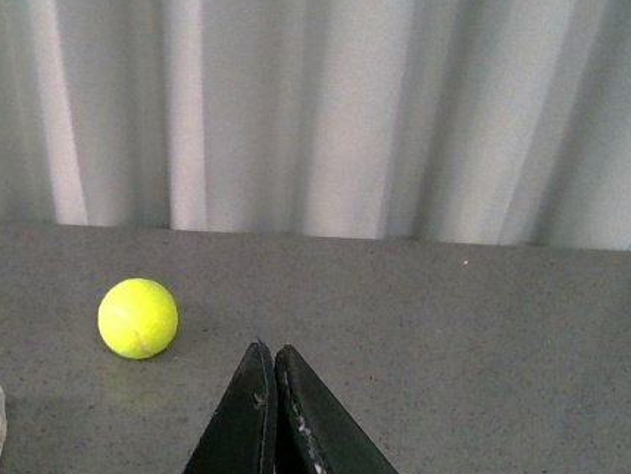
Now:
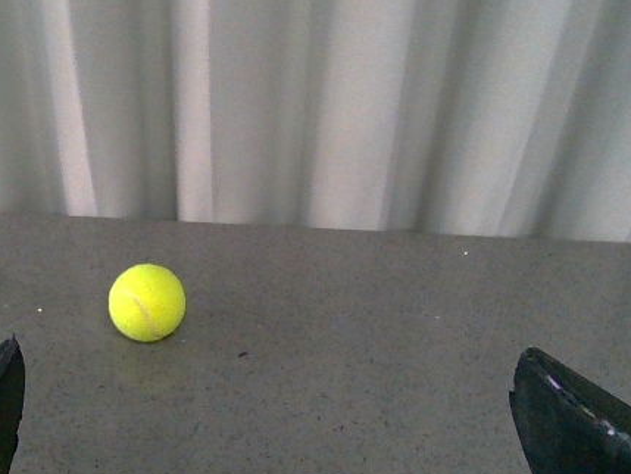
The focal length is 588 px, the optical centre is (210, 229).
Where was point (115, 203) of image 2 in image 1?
[106, 211]
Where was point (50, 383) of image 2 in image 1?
[37, 404]
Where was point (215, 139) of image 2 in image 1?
[208, 145]
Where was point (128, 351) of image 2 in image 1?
[119, 368]
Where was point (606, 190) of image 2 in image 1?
[609, 197]
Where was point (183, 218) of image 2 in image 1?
[176, 226]
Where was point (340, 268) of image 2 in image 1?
[337, 279]
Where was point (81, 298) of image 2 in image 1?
[70, 311]
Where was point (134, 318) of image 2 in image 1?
[125, 335]
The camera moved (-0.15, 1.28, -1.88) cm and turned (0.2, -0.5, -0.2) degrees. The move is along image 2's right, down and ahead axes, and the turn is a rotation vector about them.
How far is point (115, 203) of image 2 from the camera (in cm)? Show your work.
Same point in image 1: (106, 211)
Lens distortion: small
With the camera's turn undone = (106, 211) rotated by (-0.2, 0.5, 0.2) degrees = (111, 213)
Parallax in y = 213 - 203 = 10 px
Pixels from centre = 213 - 229 = -16 px
Depth = (focal length × move down - pixels from centre × move ahead) / parallax = (588 × 1.28 - (-16) × (-1.88)) / 10 = (752.64 - 30.08) / 10 = 722.56 / 10 = 72.3 cm
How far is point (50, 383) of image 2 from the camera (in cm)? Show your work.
Same point in image 1: (37, 404)
Lens distortion: small
With the camera's turn undone = (37, 404) rotated by (-0.2, 0.5, 0.2) degrees = (42, 405)
Parallax in y = 405 - 383 = 22 px
Pixels from centre = 405 - 229 = 176 px
Depth = (focal length × move down - pixels from centre × move ahead) / parallax = (588 × 1.28 - 176 × (-1.88)) / 22 = (752.64 - (-330.88)) / 22 = 1083.52 / 22 = 49.3 cm
